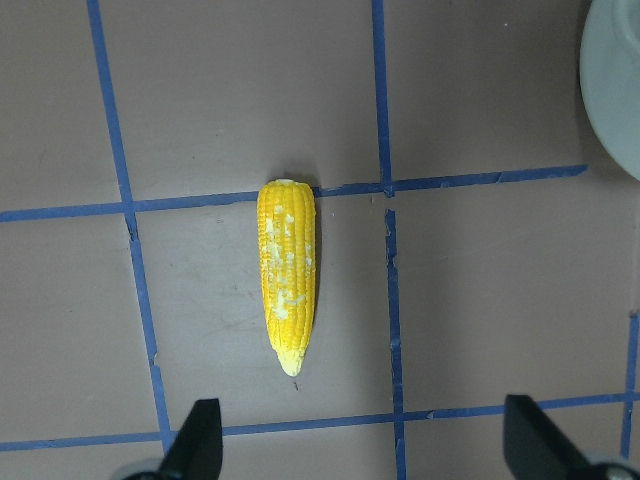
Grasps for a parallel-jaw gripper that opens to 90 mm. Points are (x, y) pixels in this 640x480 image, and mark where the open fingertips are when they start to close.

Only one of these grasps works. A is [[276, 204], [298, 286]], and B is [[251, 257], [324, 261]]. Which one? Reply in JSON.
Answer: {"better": "B", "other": "too_narrow"}

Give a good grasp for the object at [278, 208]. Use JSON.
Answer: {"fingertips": [[252, 280], [325, 280]]}

